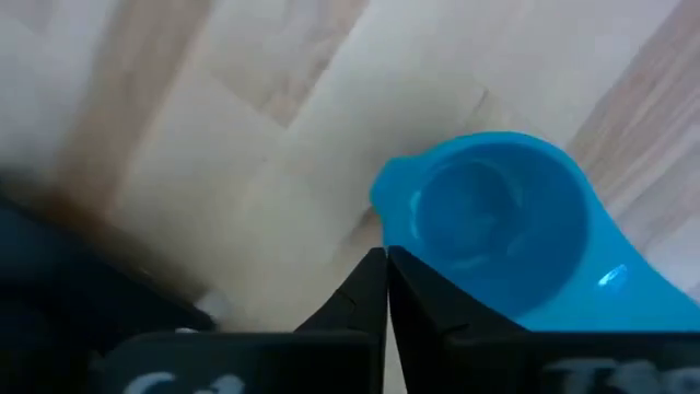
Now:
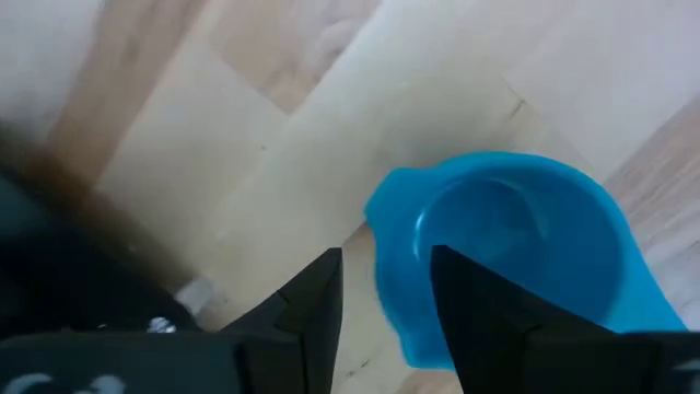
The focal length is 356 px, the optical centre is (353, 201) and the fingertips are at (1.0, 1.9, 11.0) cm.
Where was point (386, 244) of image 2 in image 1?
[391, 227]
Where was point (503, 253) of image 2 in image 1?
[486, 227]
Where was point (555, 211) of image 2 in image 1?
[528, 179]
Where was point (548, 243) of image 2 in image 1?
[523, 212]
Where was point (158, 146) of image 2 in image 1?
[163, 170]
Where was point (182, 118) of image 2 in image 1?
[184, 141]
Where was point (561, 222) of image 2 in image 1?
[535, 188]
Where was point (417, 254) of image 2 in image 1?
[416, 235]
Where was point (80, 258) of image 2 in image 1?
[102, 285]
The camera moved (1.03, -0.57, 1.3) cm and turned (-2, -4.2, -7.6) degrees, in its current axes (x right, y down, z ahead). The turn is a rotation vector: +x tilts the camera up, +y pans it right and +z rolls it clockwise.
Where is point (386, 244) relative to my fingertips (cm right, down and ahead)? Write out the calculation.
In image 1: (391, 227)
Lens distortion: small
Without the rotation = (391, 227) rotated by (2, 4.2, 7.6) degrees = (414, 221)
Parallax in x = 414 − 386 = 28 px
Pixels from centre = 414 − 353 = 61 px
Depth = (focal length × move right − pixels from centre × move ahead) / parallax = (356 × 1.03 − 61 × 1.3) / 28 = (366.68 − 79.3) / 28 = 287.38 / 28 = 10.3 cm
Right of the camera = (x − centre x) × depth / focal length = (386 − 353) × 10.3 / 356 = 1.0 cm
Down from the camera = (y − centre y) × depth / focal length = (244 − 201) × 10.3 / 356 = 1.2 cm
From the fingertips = (right, down, depth) − fingertips = (1.0, 1.2, 10.3) − (1.0, 1.9, 11.0) = (0.0, -0.7, -0.7) cm
Is that point where the fingertips would close? yes
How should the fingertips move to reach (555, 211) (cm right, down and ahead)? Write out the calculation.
In image 1: (528, 179)
Lens distortion: small
Without the rotation = (528, 179) rotated by (2, 4.2, 7.6) degrees = (564, 192)
Parallax in y = 192 − 211 = -19 px
Pixels from centre = 192 − 201 = -9 px
Depth = (focal length × move down − pixels from centre × move ahead) / parallax = (356 × (-0.57) − (-9) × 1.3) / (-19) = (-202.92 − (-11.7)) / (-19) = -191.22 / (-19) = 10.1 cm
Right of the camera = (x − centre x) × depth / focal length = (555 − 353) × 10.1 / 356 = 5.7 cm
Down from the camera = (y − centre y) × depth / focal length = (211 − 201) × 10.1 / 356 = 0.3 cm
From the fingertips = (right, down, depth) − fingertips = (5.7, 0.3, 10.1) − (1.0, 1.9, 11.0) = (4.7, -1.6, -0.9) cm
Is that point where the fingertips would close? maybe
